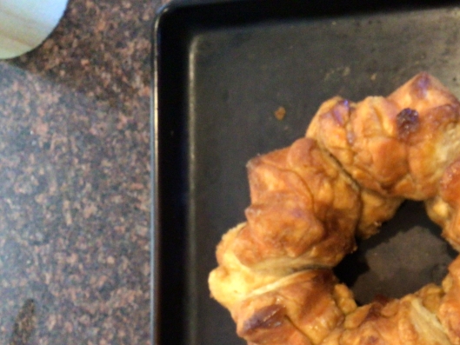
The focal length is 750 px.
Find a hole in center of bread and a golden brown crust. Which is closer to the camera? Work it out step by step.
Hole in center of bread: at (397, 257), depth ≈ 57.8 cm
Golden brown crust: at (357, 201), depth ≈ 52.5 cm
Comparison: 52.5 < 57.8
Closer to the camera: golden brown crust
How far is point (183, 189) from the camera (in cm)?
62.0
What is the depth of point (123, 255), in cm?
66.9
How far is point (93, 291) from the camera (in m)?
0.669
